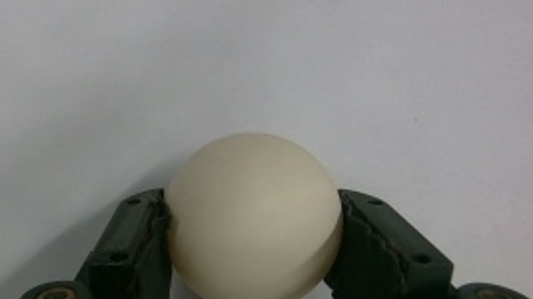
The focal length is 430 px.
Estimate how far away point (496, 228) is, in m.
0.131
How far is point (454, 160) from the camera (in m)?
0.135
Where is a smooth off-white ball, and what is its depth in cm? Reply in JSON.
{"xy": [252, 196], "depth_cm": 7.6}
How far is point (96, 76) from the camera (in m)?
0.132
